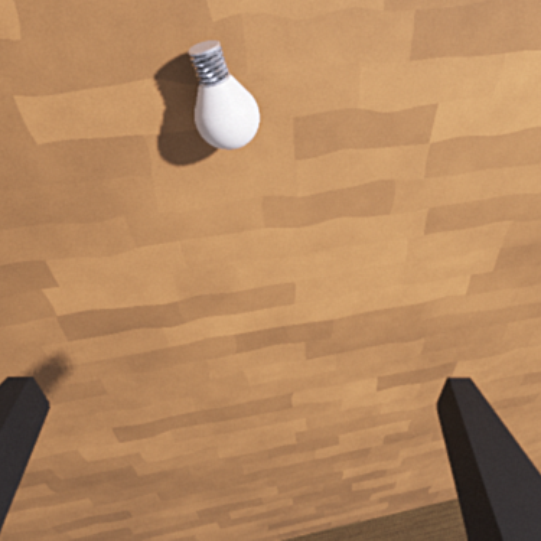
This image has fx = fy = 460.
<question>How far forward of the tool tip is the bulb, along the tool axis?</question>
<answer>10.4 centimeters</answer>
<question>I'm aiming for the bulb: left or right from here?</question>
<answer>left</answer>
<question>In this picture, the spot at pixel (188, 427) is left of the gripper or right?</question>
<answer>left</answer>
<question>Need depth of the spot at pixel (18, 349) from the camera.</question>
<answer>25.4 centimeters</answer>
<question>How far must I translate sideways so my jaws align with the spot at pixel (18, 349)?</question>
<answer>14.3 centimeters to the left</answer>
